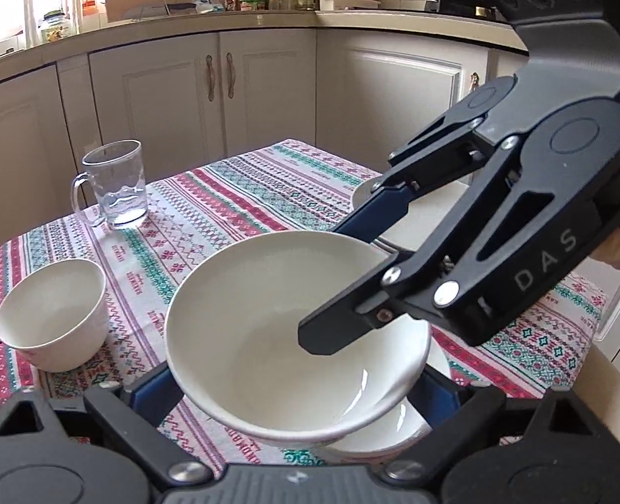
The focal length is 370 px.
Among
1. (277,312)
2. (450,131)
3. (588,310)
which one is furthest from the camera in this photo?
(588,310)

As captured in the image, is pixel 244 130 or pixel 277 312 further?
pixel 244 130

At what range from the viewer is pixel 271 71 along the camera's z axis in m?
1.093

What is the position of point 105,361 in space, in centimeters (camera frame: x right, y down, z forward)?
(-16.7, 8.8, 26.1)

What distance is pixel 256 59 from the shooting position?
3.402 feet

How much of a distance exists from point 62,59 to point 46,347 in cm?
83.0

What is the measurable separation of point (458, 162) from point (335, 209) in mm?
313

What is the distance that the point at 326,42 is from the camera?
1.103m

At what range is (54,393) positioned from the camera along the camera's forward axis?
22.9cm

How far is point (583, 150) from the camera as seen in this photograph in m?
0.074

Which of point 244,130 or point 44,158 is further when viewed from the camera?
point 244,130

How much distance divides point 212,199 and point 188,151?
0.648 m

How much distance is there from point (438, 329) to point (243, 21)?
99.9 cm

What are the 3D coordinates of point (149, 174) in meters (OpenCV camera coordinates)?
(-0.464, -0.232, 0.996)

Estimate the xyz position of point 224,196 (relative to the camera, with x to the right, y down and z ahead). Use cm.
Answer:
(-11.7, -7.7, 49.6)

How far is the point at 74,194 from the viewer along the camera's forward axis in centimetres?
37.2

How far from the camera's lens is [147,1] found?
1049mm

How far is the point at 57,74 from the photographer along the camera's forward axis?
683 mm

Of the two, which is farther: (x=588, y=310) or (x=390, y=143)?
(x=390, y=143)

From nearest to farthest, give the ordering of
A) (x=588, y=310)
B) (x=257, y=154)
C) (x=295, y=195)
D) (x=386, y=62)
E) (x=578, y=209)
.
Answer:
(x=578, y=209) < (x=588, y=310) < (x=295, y=195) < (x=257, y=154) < (x=386, y=62)

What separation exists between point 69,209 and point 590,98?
1.082 metres

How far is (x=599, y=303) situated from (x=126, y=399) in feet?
1.421

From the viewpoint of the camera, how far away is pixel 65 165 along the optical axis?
0.806m
